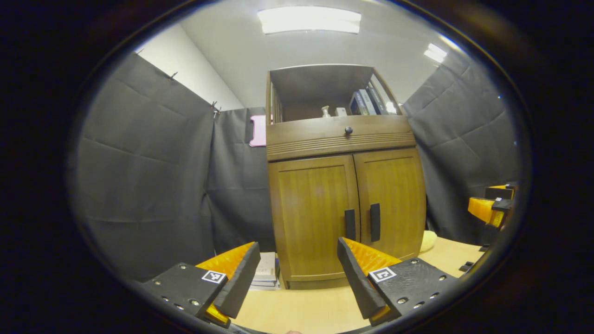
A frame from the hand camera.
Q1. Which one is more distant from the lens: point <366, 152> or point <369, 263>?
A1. point <366, 152>

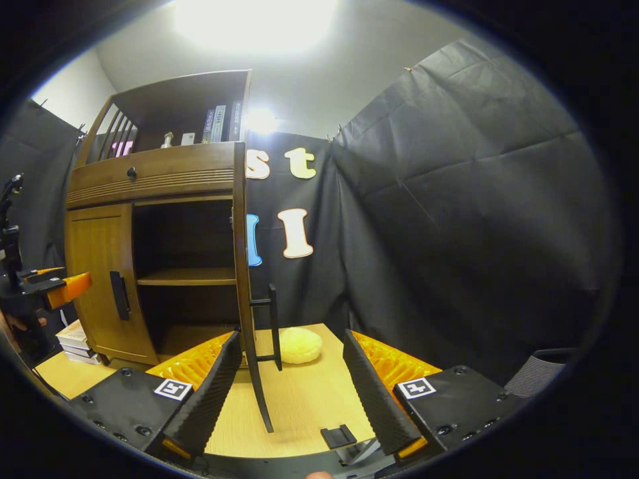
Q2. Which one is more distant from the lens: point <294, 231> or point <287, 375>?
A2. point <294, 231>

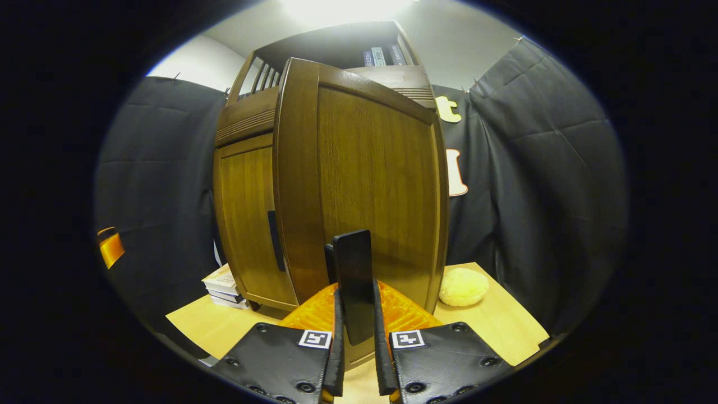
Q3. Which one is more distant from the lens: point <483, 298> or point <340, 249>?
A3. point <483, 298>

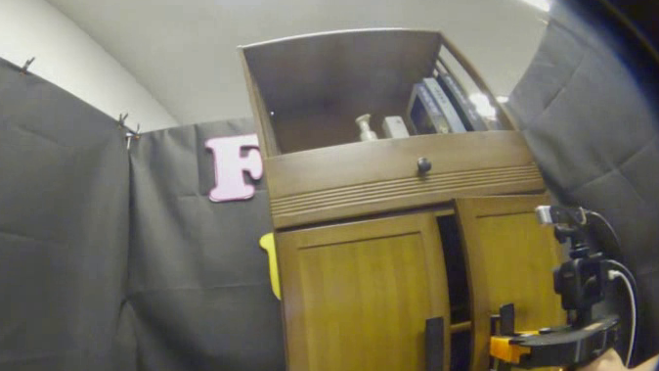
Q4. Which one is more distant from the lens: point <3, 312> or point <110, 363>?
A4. point <110, 363>

